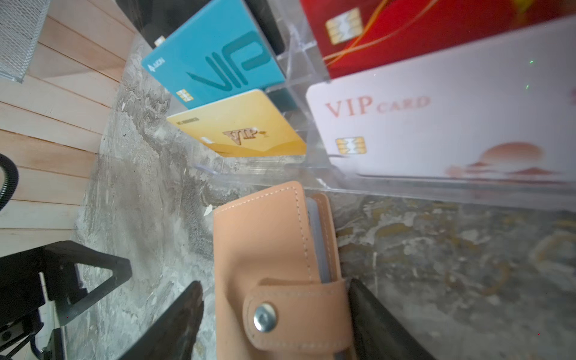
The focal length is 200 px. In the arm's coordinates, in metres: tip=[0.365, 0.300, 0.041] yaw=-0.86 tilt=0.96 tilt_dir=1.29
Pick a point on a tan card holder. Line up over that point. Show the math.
Tan card holder: pixel (268, 285)
Spot straight below the gripper: (272, 291)
Error right in the image: about 0.006 m
Error up in the image: about 0.004 m
Image right, in the arm's axes = (cos(yaw), sin(yaw)) = (cos(-0.86), sin(-0.86)) = (0.652, -0.758)
Image up, in the arm's axes = (-sin(yaw), cos(yaw)) = (0.758, 0.652)
Move = error right * image right + error up * image up = 0.006 * (0.652, -0.758) + 0.004 * (0.758, 0.652) = (0.007, -0.002) m
New position = tip + move = (0.365, 0.300) + (0.007, -0.002) = (0.372, 0.298) m
Distance to move = sqrt(0.007^2 + (-0.002)^2) = 0.007 m
Lined up to begin with (within 0.02 m)? 0.007 < 0.02, so yes
